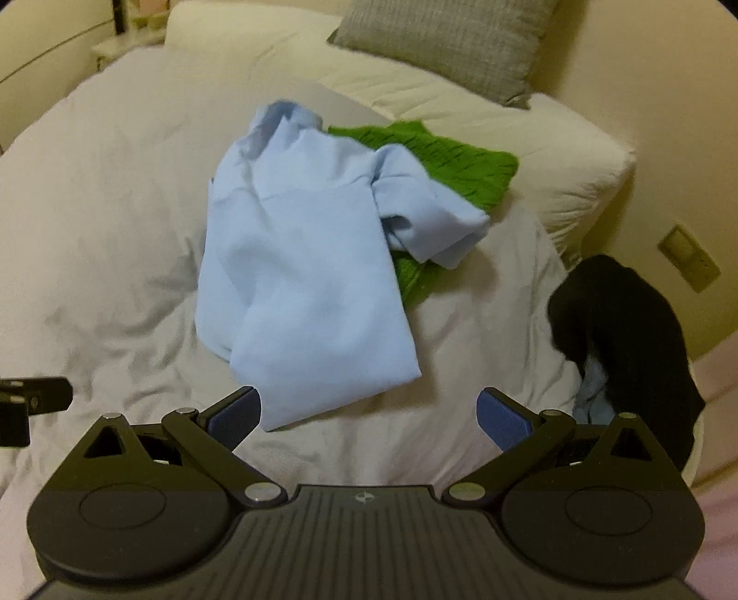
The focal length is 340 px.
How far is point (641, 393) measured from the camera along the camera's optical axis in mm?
338

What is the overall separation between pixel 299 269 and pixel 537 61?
0.567 m

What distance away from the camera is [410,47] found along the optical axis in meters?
0.476

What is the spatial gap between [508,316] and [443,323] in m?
0.107

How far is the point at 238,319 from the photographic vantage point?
0.338 metres

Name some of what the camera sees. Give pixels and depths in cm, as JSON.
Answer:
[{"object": "green sweater", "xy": [452, 161], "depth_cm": 44.3}, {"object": "blue shirt", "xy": [305, 276], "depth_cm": 30.1}, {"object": "bed", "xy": [116, 193], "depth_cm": 41.9}]

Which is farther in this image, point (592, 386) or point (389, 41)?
point (389, 41)

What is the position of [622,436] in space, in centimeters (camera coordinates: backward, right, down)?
(-6.7, 6.8, 3.3)

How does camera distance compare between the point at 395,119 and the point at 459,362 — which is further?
the point at 395,119

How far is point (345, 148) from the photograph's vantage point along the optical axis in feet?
1.296

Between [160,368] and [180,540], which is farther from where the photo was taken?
[160,368]

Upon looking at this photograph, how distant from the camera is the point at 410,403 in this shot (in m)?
0.346

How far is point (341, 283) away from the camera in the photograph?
0.297 m

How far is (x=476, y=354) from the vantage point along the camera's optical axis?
1.273ft

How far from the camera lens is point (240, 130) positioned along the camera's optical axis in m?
0.509

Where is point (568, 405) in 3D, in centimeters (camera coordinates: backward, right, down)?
(-42.3, 29.8, 13.5)

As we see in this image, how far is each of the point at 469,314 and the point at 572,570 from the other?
373 mm

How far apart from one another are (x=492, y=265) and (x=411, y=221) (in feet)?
0.605
